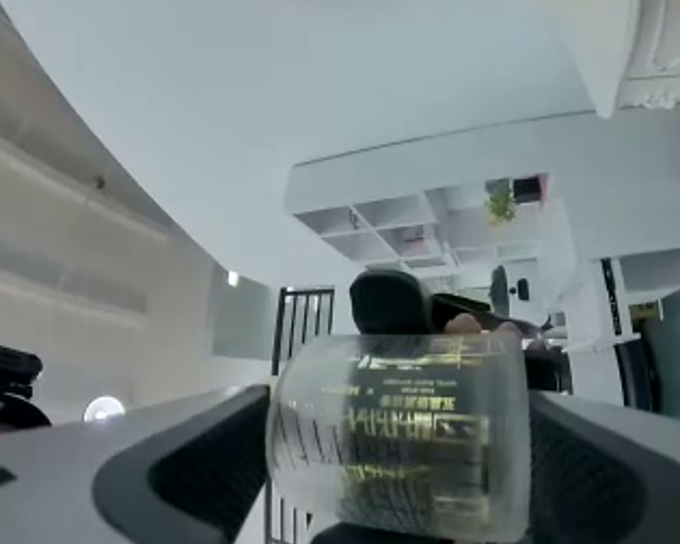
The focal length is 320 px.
What's the camera's distance to the bottle at (402,439)? Answer: 9.1 cm
Which one's nearer, point (288,463) or point (506,277)? Answer: point (288,463)
Is it point (320,426) or point (579,381) that's farther from the camera? Answer: point (579,381)
